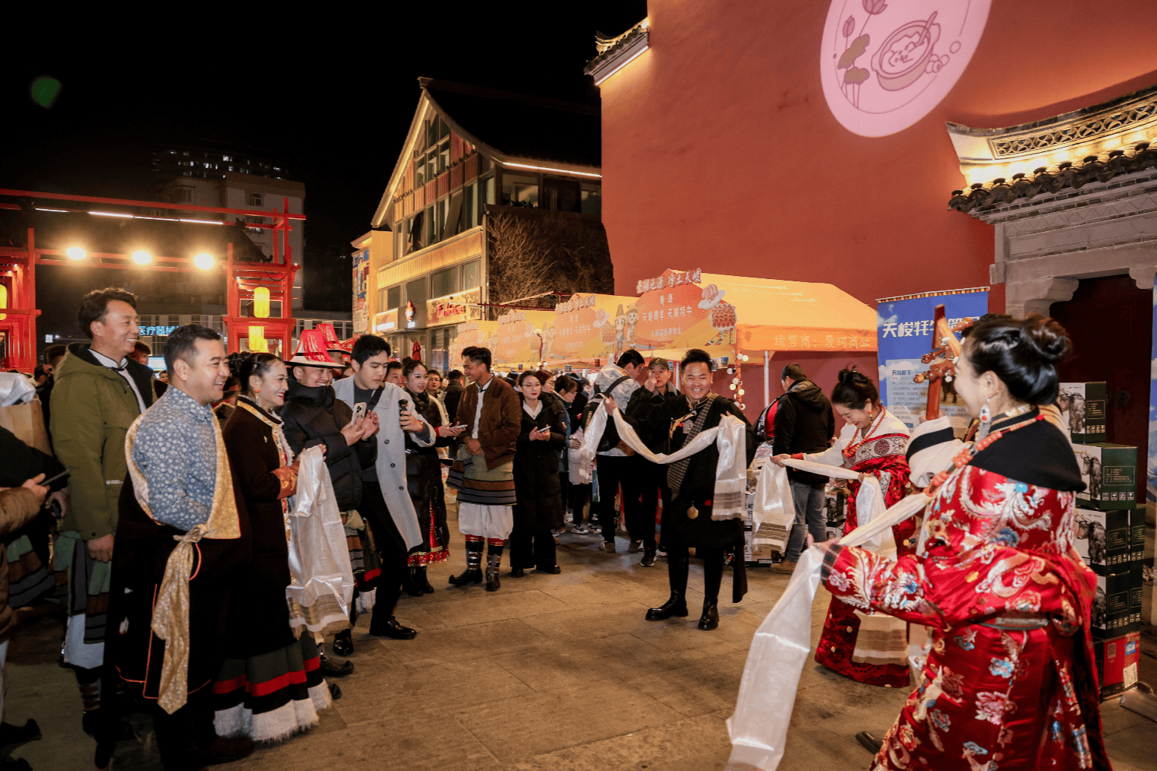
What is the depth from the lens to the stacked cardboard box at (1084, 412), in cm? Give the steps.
Edges: (1082, 382), (1082, 443)
Physical size across the view ≈ 34.2 cm
Size in the image = 443 - 382 = 61 px
Focal length ≈ 690 px
Depth = focal length × physical size / size in the image = 690 × 34.2 / 61 = 386.9 cm
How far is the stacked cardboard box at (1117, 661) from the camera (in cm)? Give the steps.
Edges: (1138, 632), (1102, 698)
Physical size across the view ≈ 41.8 cm
Size in the image = √((1138 - 1102)² + (698 - 632)²) = 75 px
Depth = focal length × physical size / size in the image = 690 × 41.8 / 75 = 384.6 cm
